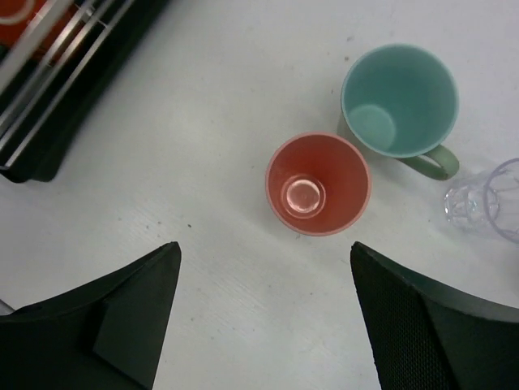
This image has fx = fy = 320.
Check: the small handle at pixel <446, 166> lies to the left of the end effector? No
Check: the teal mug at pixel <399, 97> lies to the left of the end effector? No
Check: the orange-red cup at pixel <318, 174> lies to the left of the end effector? No
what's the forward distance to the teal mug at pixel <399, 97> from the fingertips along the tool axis 224 mm
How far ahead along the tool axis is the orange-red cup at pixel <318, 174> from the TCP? 176 mm
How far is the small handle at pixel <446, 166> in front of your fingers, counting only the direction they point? 130 mm
